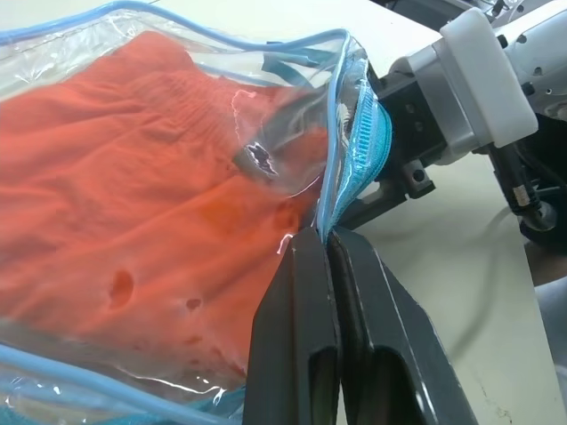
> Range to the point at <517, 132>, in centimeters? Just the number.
12.8
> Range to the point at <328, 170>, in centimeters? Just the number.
10.5
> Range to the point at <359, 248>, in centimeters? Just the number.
7.7
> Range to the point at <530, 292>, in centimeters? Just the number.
23.7
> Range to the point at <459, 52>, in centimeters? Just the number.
13.0
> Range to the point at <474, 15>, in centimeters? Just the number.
12.7
